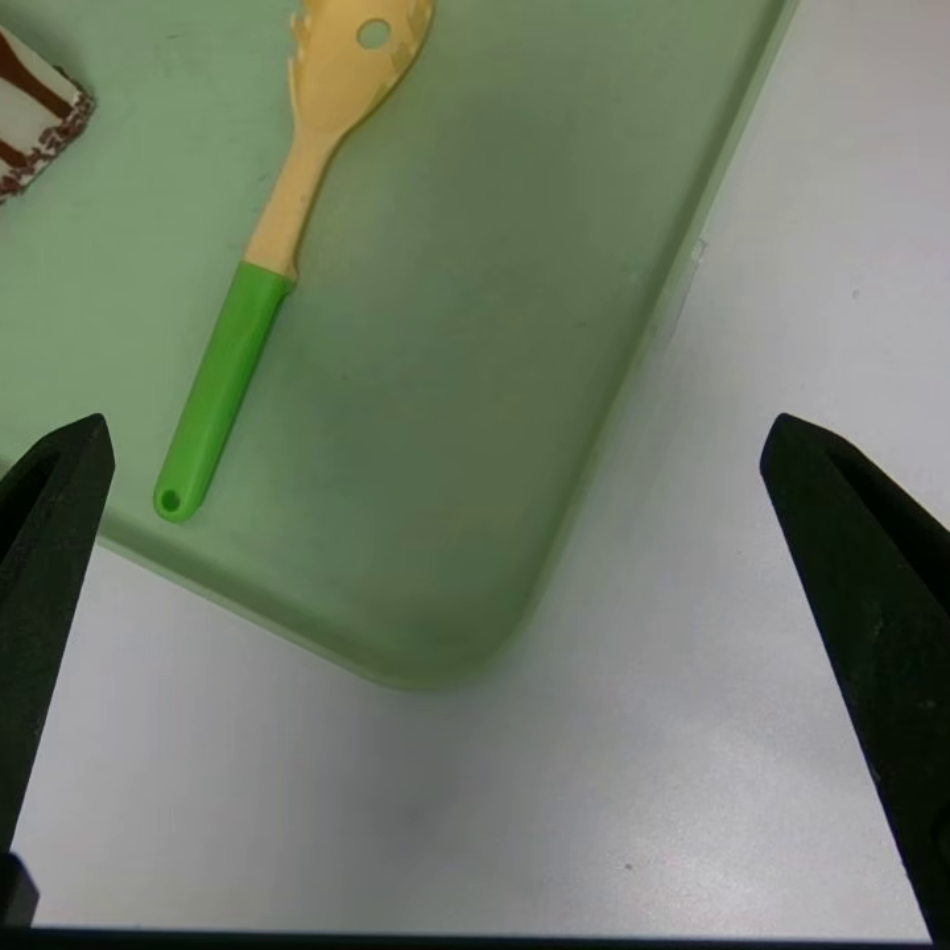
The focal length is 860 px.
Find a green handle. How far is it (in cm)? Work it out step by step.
Position in the image: (263, 288)
Opposite edges: (164, 517), (268, 270)
Apparent size = √((268 - 164)² + (517 - 270)²) = 268 px
Real size ≈ 7.7 cm
Distance from the camera = focal length · real size / apparent size = 860 · 7.7 / 268 = 24.7 cm
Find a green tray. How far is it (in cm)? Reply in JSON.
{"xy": [520, 186], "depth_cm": 23.6}
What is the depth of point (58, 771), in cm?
26.4
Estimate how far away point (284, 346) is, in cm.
25.1
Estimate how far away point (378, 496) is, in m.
0.242
